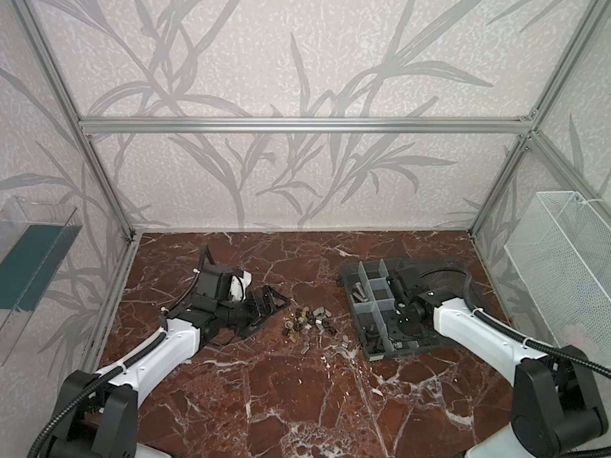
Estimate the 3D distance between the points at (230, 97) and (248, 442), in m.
0.837
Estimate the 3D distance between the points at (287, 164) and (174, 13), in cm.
46.3
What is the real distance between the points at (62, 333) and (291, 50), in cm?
89.5
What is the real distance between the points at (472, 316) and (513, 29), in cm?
68.9
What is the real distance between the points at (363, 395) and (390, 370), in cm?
10.0
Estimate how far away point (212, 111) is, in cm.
96.1
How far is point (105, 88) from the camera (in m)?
0.911
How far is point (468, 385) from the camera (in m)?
0.904
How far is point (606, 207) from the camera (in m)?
0.774
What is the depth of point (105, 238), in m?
1.158
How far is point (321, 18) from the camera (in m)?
0.802
